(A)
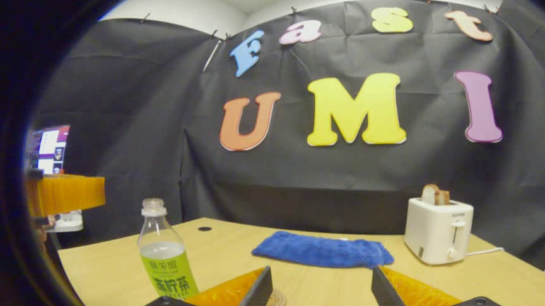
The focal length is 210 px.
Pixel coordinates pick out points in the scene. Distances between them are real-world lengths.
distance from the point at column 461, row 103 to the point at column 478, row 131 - 13.0 centimeters
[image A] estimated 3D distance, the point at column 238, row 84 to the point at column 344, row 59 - 55.7 centimeters
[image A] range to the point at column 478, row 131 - 42.9 centimeters
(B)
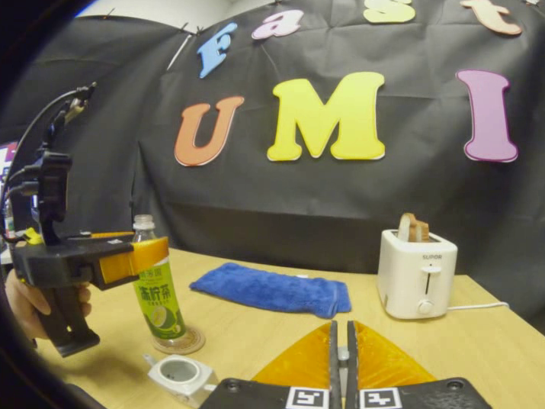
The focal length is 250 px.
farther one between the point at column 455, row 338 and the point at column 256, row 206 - The point at column 256, row 206
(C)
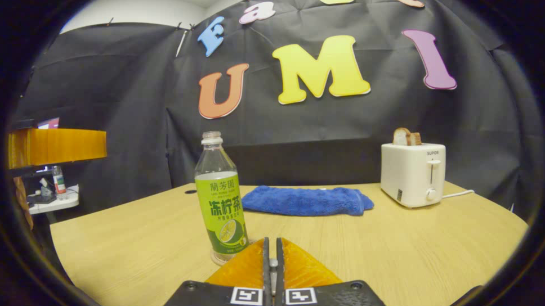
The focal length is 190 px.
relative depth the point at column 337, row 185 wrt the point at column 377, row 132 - 11.4 centimeters
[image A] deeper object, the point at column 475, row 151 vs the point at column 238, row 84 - The point at column 238, row 84
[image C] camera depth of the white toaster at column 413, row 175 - 33.3 centimeters
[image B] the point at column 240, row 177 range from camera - 83.2 centimeters
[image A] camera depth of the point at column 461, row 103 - 47.7 centimeters
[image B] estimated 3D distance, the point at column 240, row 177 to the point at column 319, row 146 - 28.4 centimeters
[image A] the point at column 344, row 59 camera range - 77.1 centimeters
